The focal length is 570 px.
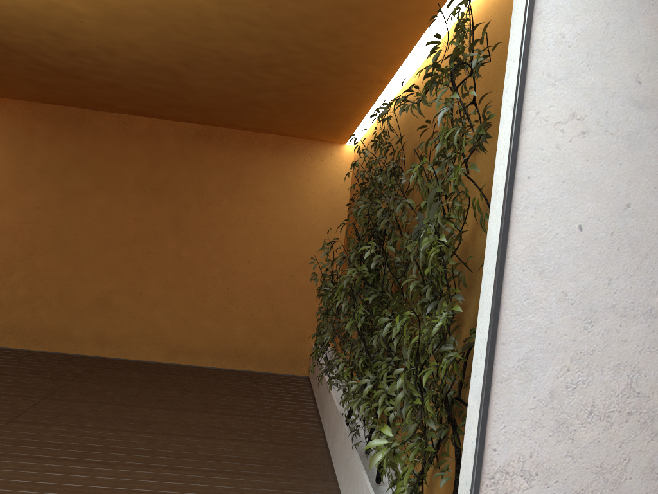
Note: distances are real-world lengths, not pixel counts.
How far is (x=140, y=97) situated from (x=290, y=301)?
298 centimetres

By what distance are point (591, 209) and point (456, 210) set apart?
0.52 meters

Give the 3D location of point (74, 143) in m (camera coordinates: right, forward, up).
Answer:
(-3.12, 6.99, 1.26)

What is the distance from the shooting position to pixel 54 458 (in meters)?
3.83

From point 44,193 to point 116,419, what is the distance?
3.47m

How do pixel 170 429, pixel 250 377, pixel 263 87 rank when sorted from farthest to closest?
pixel 250 377 > pixel 263 87 > pixel 170 429

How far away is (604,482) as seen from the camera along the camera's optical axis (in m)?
1.63

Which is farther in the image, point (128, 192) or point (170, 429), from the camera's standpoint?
point (128, 192)

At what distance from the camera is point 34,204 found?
6.94 m

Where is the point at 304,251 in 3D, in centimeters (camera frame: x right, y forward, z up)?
(-32, 726, -6)

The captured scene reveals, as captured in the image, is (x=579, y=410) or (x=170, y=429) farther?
(x=170, y=429)

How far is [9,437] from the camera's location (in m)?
4.09

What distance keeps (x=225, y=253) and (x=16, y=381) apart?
2.68 meters

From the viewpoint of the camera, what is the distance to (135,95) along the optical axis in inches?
236

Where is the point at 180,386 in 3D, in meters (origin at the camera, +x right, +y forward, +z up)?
(-1.57, 6.03, -1.47)

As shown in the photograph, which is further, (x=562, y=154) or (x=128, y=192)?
(x=128, y=192)

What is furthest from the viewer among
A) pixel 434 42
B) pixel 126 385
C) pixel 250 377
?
pixel 250 377

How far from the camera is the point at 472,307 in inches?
97.6

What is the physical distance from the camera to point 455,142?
5.80ft

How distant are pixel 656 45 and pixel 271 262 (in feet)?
19.3

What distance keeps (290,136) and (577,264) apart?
5874mm

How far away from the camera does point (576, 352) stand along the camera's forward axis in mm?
1624

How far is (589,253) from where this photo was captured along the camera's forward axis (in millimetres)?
1627
